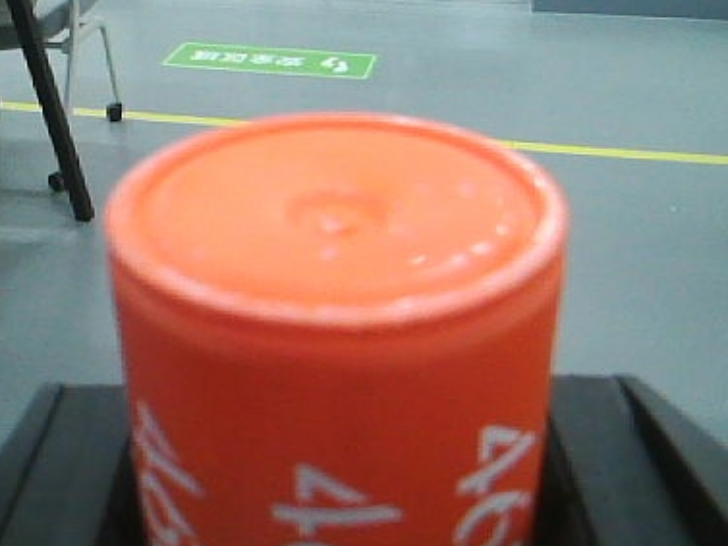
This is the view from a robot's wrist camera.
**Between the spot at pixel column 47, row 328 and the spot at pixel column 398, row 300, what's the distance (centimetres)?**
195.5 centimetres

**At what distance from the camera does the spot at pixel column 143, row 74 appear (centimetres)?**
323.2 centimetres

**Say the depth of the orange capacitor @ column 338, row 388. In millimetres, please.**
74 millimetres

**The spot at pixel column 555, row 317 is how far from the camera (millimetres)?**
84 millimetres

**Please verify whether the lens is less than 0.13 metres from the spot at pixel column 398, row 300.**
Yes

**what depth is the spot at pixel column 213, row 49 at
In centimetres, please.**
346.1 centimetres

